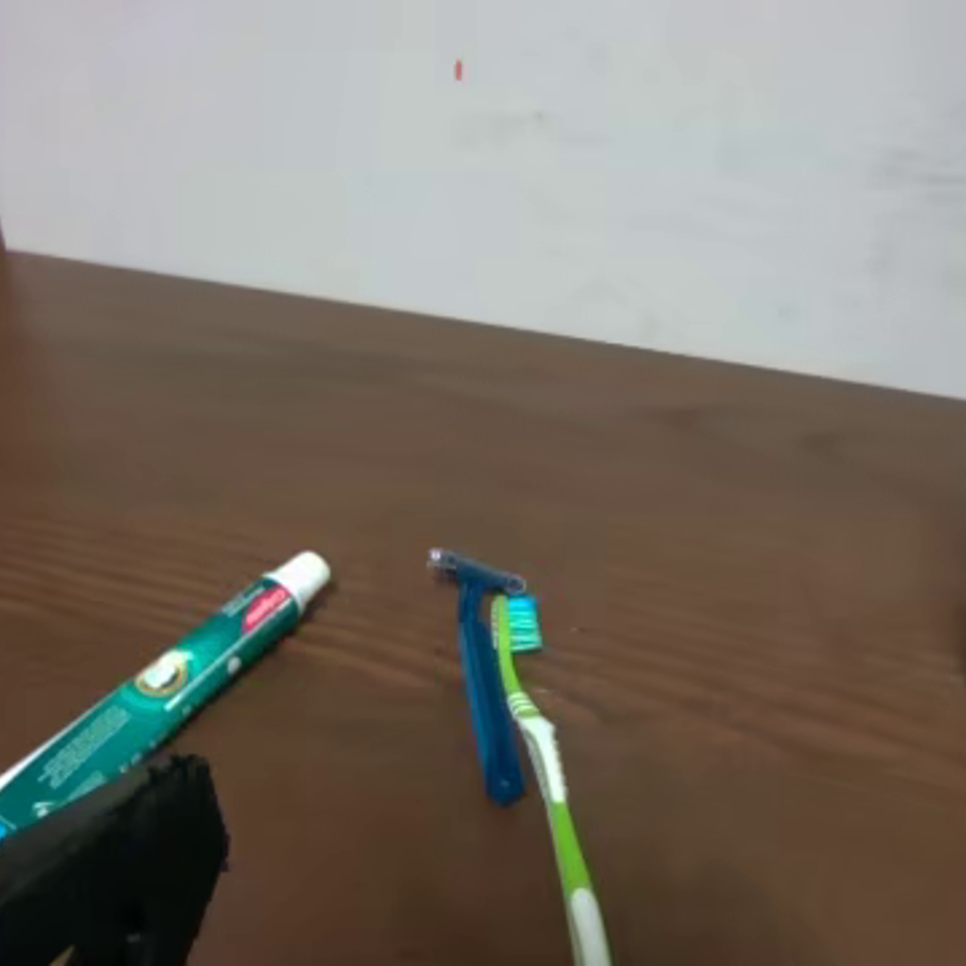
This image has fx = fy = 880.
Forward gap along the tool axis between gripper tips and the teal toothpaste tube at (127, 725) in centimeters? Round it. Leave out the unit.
15
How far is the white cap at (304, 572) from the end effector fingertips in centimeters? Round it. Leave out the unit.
28
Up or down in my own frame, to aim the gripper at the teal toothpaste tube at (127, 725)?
down
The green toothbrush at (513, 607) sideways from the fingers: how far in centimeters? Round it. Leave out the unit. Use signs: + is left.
+4
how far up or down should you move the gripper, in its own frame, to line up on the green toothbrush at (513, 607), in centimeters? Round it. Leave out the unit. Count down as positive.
+13
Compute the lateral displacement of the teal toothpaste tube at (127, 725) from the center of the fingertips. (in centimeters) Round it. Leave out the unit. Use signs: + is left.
+16
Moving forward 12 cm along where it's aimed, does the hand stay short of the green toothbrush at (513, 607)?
yes
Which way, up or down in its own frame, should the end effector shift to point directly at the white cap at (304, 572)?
down
